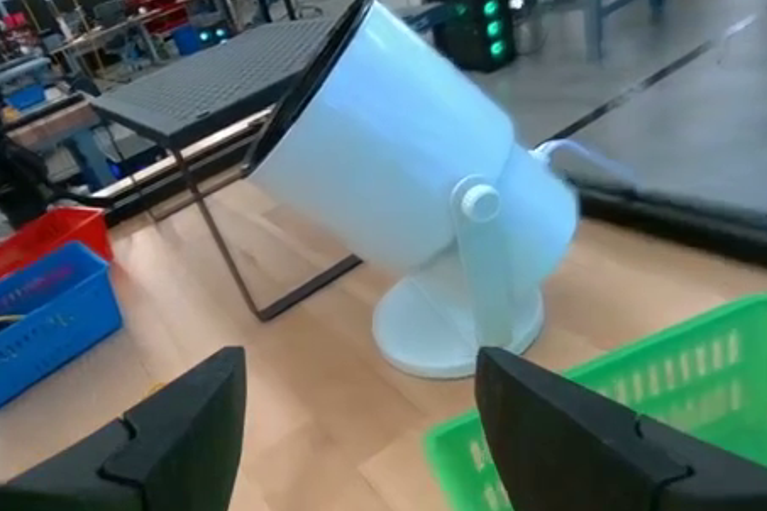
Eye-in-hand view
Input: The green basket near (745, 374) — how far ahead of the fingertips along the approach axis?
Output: 0.101 metres
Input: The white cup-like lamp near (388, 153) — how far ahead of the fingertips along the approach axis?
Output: 0.141 metres
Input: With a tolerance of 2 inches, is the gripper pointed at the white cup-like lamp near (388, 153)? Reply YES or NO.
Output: YES
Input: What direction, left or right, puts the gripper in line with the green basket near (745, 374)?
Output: right
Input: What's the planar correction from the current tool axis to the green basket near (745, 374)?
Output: 0.165 metres right, 0.060 metres down
